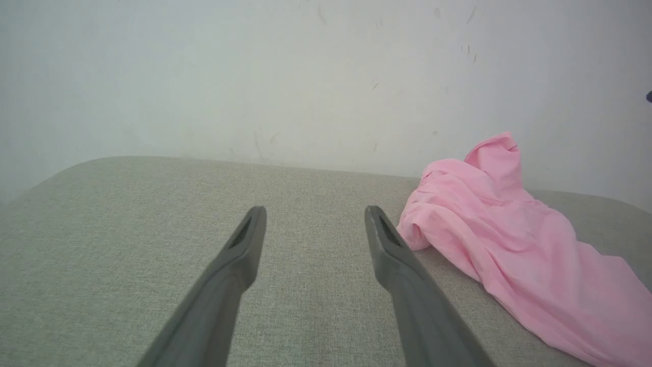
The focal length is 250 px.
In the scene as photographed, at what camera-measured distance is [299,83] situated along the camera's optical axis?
493 mm

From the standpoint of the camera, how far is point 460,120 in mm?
534

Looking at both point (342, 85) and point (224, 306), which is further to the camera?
point (342, 85)

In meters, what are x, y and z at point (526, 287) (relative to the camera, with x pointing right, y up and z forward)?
(0.168, -0.077, 0.202)

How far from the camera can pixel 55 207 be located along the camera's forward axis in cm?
28.2

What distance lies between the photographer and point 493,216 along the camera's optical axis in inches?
10.65

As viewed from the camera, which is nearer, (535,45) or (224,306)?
(224,306)

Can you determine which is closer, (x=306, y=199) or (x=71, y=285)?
(x=71, y=285)

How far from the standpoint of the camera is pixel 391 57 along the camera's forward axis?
0.47 m

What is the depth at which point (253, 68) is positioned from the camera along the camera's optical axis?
1.563 ft

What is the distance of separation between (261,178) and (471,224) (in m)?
0.28

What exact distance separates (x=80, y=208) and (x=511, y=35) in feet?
2.39

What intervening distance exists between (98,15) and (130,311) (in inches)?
21.40

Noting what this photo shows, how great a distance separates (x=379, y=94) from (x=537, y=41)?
1.017 feet

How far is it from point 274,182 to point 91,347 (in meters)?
0.25

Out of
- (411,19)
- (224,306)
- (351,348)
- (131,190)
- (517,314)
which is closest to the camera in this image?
(224,306)

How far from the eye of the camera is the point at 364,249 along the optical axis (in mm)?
257

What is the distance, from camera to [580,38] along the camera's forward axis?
441 millimetres

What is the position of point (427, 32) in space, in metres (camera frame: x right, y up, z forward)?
(0.186, 0.298, 0.444)

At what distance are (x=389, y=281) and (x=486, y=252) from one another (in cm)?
19.2

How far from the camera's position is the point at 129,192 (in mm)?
314

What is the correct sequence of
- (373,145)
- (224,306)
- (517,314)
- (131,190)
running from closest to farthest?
1. (224,306)
2. (517,314)
3. (131,190)
4. (373,145)

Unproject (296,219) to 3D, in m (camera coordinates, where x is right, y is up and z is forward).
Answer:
(-0.033, -0.027, 0.288)
